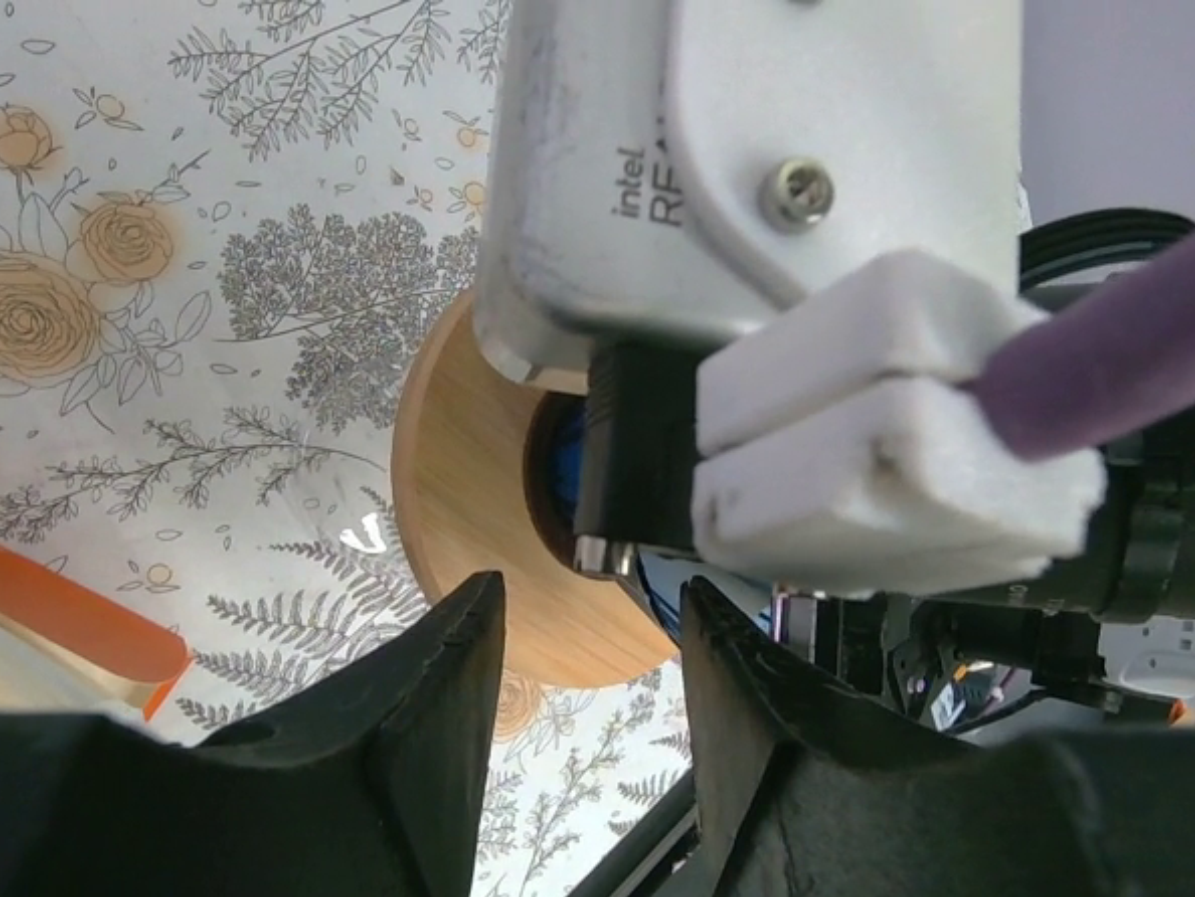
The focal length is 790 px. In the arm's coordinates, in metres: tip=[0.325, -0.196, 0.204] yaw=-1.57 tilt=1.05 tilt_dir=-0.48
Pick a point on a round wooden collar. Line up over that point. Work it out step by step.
Round wooden collar: at (576, 632)
Spot straight below the gripper: (588, 591)
Error right in the image ≈ 0.034 m
Error up in the image ≈ -0.018 m
Image right, in the arm's axes = (cos(yaw), sin(yaw)) = (cos(-1.57), sin(-1.57)) = (0.001, -1.000)
Image up, in the arm's axes = (-sin(yaw), cos(yaw)) = (1.000, 0.001)
Move = error right * image right + error up * image up = 0.034 * (0.001, -1.000) + (-0.018) * (1.000, 0.001) = (-0.018, -0.034) m
New position = tip + move = (0.325, -0.196) + (-0.018, -0.034) = (0.307, -0.230) m
Length of the move = sqrt((-0.018)^2 + (-0.034)^2) = 0.038 m
Lined up already (within 0.02 m)? 0.038 >= 0.02, so no
